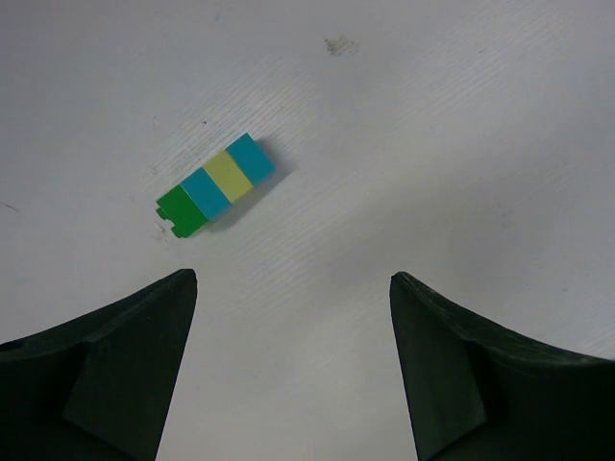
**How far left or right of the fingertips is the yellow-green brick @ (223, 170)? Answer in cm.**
5 cm left or so.

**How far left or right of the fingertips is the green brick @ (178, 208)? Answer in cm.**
8 cm left or so.

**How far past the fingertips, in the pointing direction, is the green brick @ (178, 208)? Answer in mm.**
Something like 89 mm.

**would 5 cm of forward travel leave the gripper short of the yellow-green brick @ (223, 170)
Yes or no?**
yes

